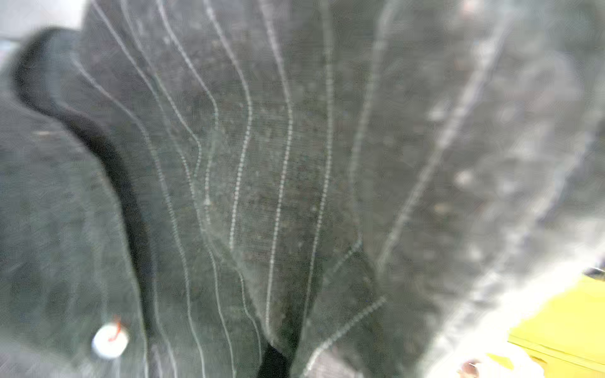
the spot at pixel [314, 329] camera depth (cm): 6.4
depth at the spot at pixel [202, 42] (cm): 6.0
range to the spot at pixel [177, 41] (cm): 6.3
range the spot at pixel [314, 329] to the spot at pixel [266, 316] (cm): 2.8
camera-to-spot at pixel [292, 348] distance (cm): 7.3
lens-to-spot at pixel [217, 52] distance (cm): 6.1
